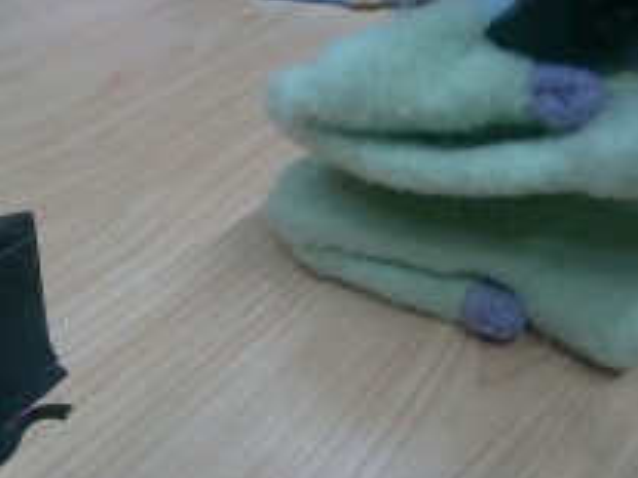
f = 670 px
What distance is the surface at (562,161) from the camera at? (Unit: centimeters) It's about 13.8 cm away.
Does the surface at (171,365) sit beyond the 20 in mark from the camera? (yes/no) no
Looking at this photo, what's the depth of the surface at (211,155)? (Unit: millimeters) 248 mm.
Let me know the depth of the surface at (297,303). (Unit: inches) About 7.3 in from the camera.
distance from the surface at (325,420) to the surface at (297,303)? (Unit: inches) Around 1.6 in.
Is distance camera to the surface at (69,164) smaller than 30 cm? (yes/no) yes
